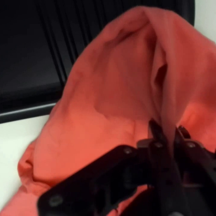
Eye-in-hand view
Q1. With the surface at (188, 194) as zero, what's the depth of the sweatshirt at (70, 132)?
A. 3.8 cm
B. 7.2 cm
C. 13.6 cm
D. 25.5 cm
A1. C.

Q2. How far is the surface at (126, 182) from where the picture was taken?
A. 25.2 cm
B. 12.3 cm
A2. B.

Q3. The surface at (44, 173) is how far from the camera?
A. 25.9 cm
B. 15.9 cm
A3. A.

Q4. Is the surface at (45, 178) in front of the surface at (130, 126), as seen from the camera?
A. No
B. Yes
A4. A.

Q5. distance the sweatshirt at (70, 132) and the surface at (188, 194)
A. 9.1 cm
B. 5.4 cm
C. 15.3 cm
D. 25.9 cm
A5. C.

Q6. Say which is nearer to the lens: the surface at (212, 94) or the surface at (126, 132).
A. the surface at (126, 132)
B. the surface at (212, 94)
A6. B.

